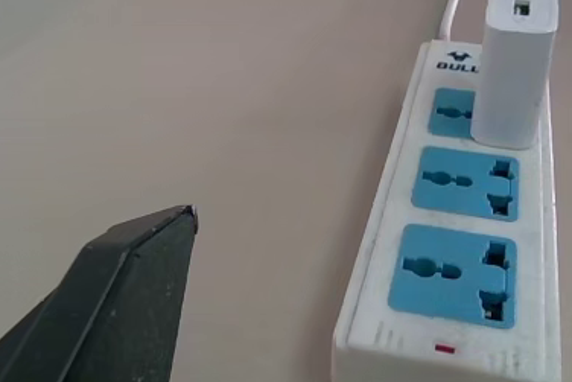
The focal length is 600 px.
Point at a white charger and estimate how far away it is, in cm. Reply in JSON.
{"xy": [517, 66], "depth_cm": 19.6}
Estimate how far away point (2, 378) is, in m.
0.059
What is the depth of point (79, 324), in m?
0.064
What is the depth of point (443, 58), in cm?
26.2
